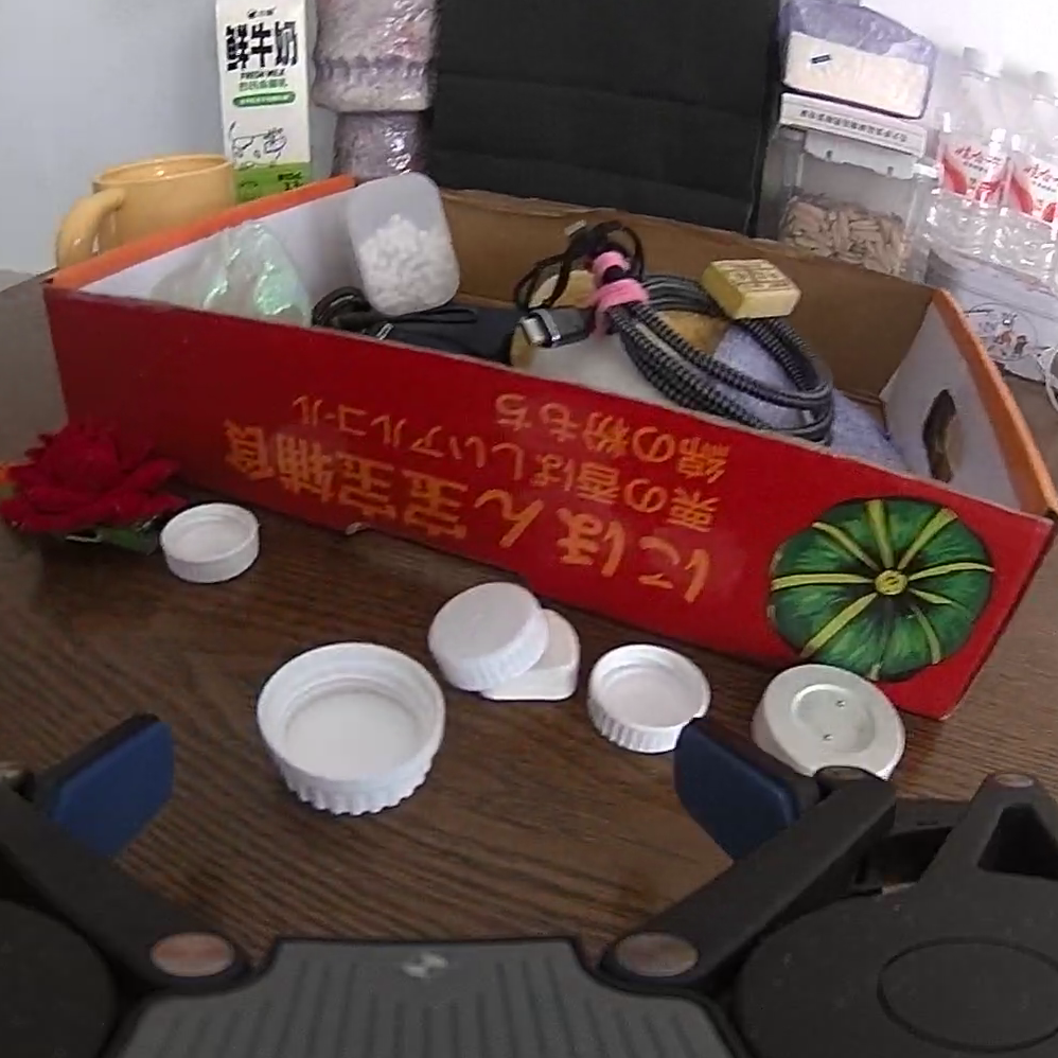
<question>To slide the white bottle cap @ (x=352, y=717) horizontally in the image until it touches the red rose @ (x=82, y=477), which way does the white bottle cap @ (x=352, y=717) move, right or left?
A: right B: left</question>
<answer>B: left</answer>
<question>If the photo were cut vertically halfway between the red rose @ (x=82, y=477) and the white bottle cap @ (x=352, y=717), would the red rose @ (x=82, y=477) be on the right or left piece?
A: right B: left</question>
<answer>B: left</answer>
